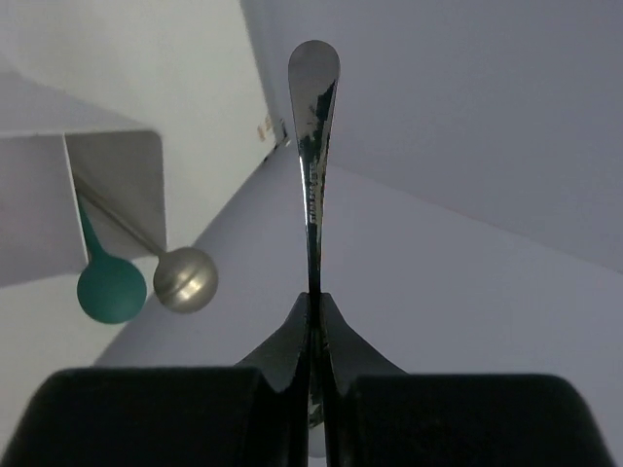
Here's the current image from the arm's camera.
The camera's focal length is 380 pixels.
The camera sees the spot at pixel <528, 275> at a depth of 0.515 m.
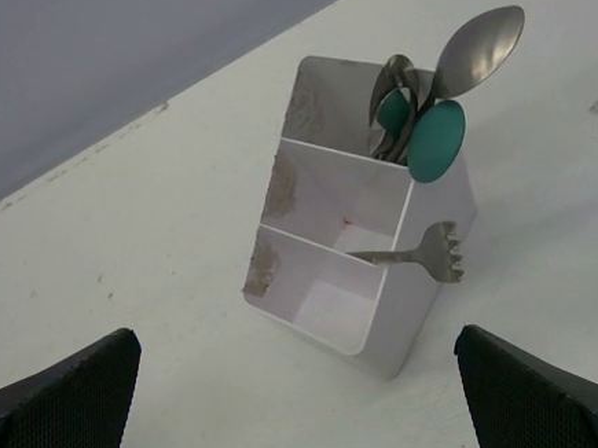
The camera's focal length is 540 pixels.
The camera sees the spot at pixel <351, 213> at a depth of 0.391 m.
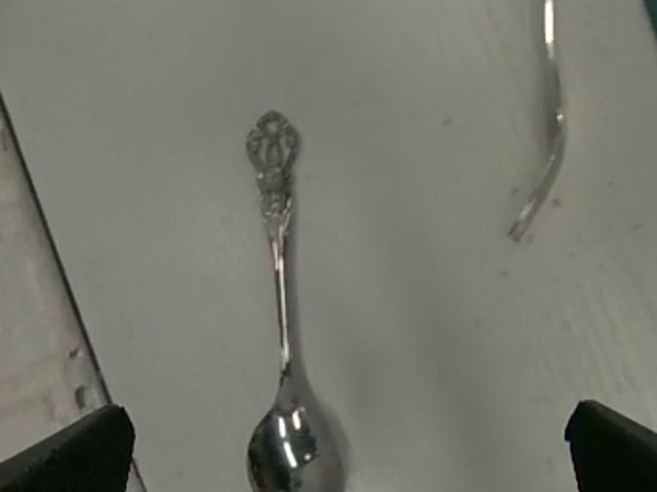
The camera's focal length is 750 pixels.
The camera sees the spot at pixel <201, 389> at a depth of 0.285 m.
